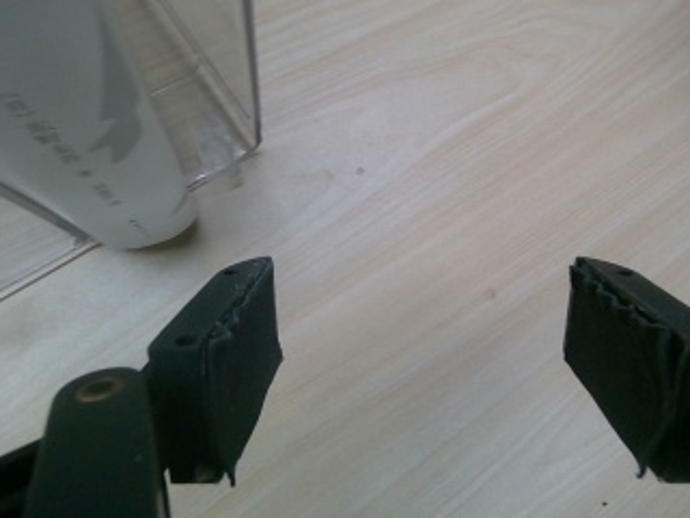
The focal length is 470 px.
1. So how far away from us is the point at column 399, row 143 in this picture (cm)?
approx. 22.6 centimeters
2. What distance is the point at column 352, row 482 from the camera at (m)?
approx. 0.198 meters
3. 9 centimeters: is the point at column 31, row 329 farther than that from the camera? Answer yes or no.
yes
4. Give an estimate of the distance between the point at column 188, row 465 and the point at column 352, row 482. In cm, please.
approx. 14.4 centimeters
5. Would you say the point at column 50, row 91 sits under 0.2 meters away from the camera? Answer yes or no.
yes
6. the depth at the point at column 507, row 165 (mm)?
approx. 233 millimeters
